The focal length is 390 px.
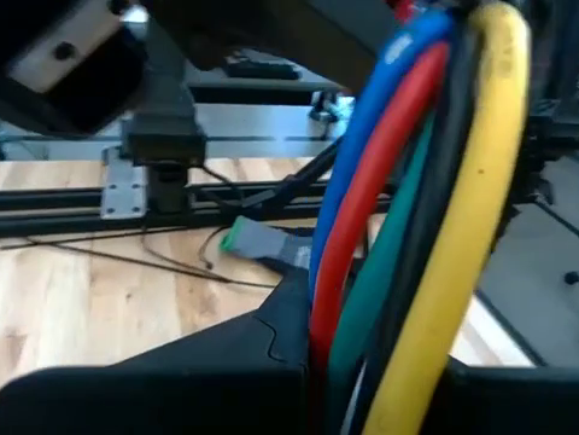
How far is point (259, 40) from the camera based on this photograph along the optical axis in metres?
0.10

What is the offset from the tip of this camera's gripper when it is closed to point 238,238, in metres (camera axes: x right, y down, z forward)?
(-0.073, 0.007, 0.384)

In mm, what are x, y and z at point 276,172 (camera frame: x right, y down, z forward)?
(-22, -77, 665)

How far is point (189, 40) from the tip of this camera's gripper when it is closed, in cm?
8.1

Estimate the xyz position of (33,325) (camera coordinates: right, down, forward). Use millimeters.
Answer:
(-250, 105, 371)

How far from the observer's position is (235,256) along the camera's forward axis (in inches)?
19.22

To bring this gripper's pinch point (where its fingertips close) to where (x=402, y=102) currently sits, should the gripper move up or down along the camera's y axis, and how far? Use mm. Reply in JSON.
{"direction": "up", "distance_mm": 40}

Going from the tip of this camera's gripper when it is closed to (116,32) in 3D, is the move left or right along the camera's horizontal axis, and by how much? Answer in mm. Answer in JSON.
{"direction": "left", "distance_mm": 56}

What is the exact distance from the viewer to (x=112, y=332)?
1.241 feet

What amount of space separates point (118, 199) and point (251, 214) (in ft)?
0.58

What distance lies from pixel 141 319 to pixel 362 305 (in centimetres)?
37.3

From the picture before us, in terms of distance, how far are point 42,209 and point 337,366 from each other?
533 millimetres

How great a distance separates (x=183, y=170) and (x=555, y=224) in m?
2.40

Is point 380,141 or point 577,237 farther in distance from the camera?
point 577,237

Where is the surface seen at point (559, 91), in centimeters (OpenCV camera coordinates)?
(42.3, -19.8, 61.7)

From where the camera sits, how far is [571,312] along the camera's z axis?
1635 mm

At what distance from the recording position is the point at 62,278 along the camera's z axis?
423 mm

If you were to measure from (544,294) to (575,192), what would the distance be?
1.28 metres

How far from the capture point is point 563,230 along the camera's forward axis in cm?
217.9

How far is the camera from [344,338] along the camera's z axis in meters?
0.07

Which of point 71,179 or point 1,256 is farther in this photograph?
point 71,179

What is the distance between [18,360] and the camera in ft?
1.11

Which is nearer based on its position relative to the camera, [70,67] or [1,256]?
[70,67]

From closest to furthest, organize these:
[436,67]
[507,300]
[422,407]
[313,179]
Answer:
[422,407] → [436,67] → [313,179] → [507,300]

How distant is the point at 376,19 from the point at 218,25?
0.04 meters

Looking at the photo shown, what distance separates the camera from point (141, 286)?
0.43 meters

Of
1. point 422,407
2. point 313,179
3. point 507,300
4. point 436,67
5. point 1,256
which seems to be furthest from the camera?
point 507,300
